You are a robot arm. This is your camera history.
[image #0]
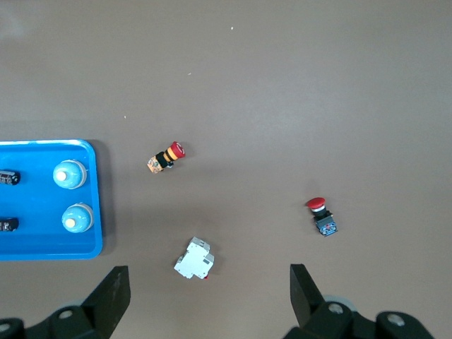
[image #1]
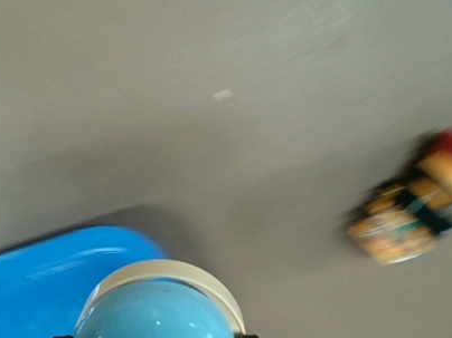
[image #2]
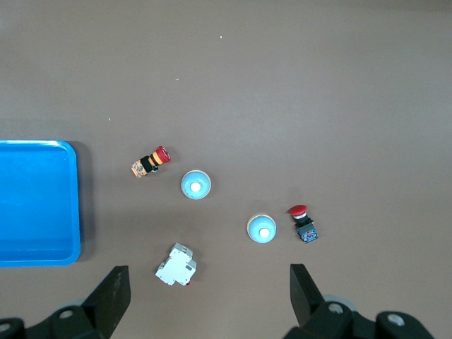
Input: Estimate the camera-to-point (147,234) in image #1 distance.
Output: 0.262 m
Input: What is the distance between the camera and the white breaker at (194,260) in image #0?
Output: 0.583 m
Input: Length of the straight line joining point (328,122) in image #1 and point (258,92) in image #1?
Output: 0.044 m
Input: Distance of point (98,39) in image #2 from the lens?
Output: 0.561 m
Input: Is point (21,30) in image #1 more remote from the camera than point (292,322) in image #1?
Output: Nope
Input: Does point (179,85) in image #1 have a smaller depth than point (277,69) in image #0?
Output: Yep
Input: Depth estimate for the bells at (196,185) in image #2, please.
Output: 0.563 m
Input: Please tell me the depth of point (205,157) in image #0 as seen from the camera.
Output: 0.594 m
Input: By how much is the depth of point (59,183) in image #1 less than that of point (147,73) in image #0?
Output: 0.324 m
